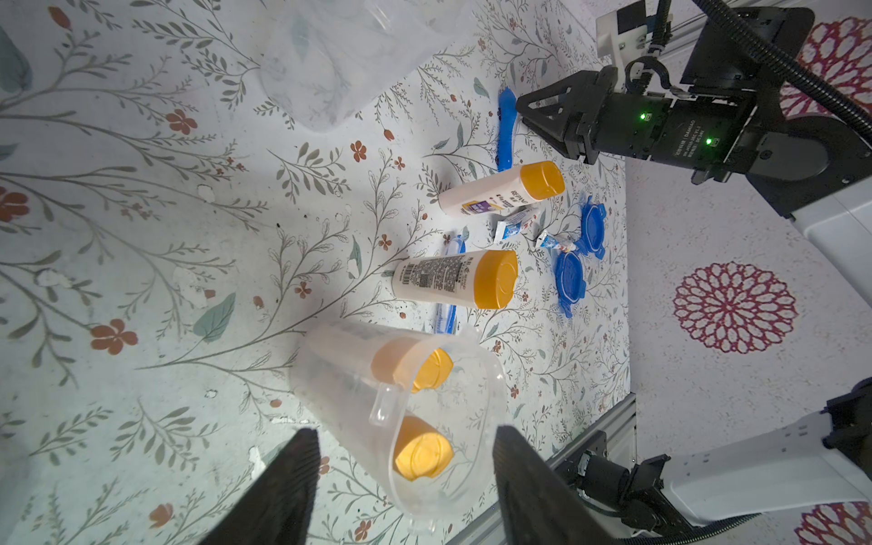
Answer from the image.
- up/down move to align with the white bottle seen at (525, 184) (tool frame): Up by 3.4 cm.
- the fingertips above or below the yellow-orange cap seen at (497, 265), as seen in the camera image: Below.
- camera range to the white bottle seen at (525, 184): 25.0 cm.
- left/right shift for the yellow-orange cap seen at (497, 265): Right by 5.6 cm.
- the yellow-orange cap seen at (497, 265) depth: 20.6 cm.
